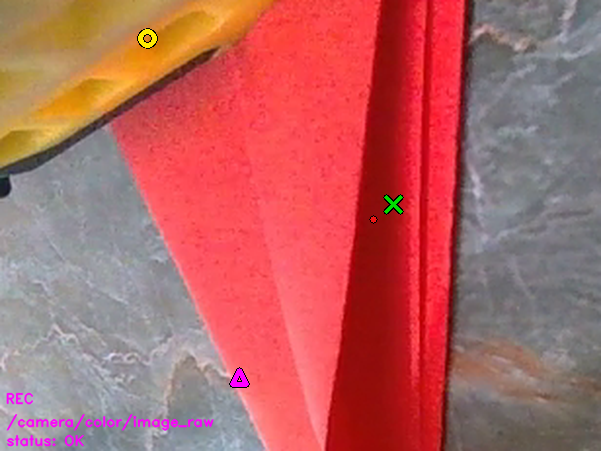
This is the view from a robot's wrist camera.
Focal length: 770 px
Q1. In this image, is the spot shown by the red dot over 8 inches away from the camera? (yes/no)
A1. No

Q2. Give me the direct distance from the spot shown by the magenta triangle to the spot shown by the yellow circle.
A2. 2.1 inches

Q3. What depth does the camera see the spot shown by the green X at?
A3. 3.0 inches

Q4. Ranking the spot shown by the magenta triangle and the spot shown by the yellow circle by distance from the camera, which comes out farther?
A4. The spot shown by the magenta triangle

